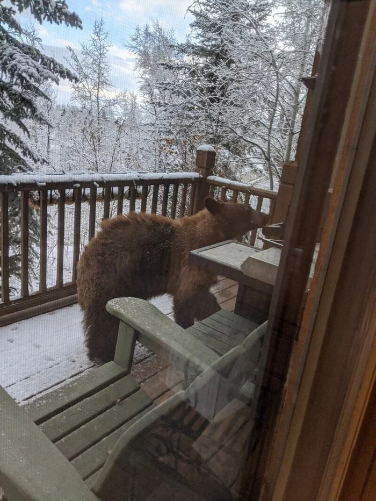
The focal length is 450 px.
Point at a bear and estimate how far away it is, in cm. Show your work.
Pixel: (154, 266)
Edge pixels: (81, 309), (251, 208)
Size in the image = sqrt((251 - 81)^2 + (309 - 208)^2) = 198 px
Real size: about 115.0 cm
Distance from the camera = focal length * real size / size in the image = 450 * 115.0 / 198 = 261.4 cm
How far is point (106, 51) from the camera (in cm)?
167.2
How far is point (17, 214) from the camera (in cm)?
184.7
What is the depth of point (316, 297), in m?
1.497
